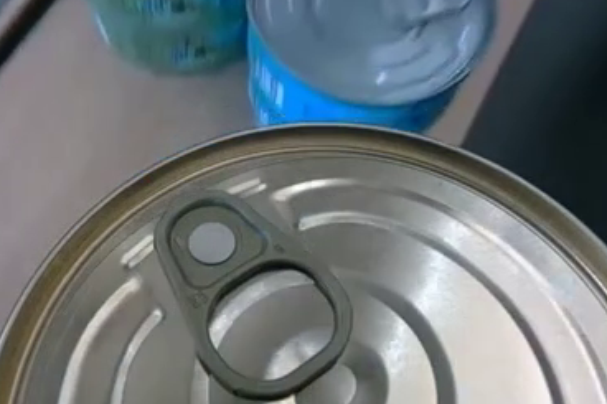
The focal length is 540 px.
Input: On which side should I place a label so it sits over the tin at (172, 22), right or left?
Output: left
Input: Pulling the tin at (172, 22) toward the side edge of the photo it's closest to: right or left?
Output: left
